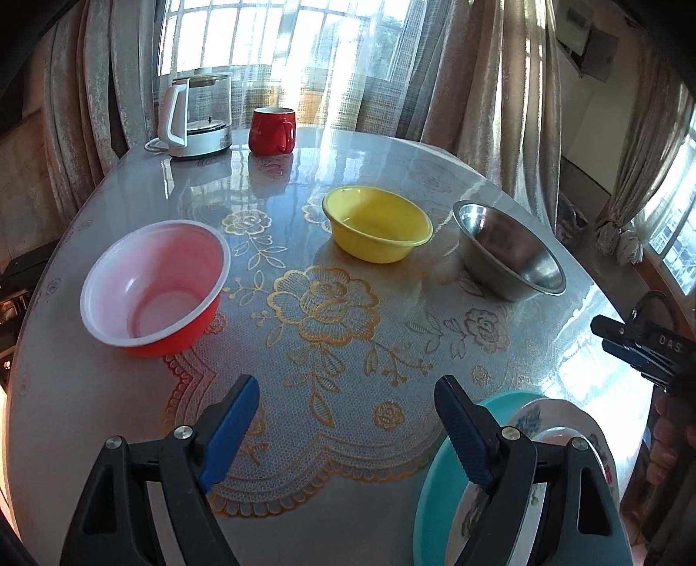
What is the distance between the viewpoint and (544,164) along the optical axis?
966 millimetres

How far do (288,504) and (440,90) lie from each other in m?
1.151

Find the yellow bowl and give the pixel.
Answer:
[377, 230]

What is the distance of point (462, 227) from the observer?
10.18 inches

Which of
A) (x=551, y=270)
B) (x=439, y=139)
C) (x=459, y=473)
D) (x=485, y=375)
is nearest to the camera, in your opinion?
(x=459, y=473)

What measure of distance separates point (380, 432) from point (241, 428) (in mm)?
100

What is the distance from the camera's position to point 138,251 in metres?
0.162

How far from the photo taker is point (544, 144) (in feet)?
2.903

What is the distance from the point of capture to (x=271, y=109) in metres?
0.392

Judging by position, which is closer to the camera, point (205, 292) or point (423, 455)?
point (423, 455)

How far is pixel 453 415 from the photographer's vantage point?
9.0 centimetres

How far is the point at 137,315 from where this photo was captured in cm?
16.8

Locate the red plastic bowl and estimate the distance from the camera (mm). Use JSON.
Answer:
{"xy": [155, 288], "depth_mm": 183}

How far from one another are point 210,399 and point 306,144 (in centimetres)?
53.6

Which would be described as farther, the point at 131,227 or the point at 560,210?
the point at 560,210

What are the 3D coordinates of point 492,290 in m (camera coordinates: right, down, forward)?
(0.167, -0.015, 0.272)

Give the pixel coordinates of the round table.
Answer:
[80,406]

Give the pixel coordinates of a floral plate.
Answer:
(579, 429)

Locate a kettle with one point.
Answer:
(196, 118)

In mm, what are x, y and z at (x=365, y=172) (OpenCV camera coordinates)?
(35, -238, 441)

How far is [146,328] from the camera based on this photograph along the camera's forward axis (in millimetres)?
166

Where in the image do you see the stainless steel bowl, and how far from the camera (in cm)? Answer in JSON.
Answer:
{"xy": [507, 257], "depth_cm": 31.8}

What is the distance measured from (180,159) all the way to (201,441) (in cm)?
51.7
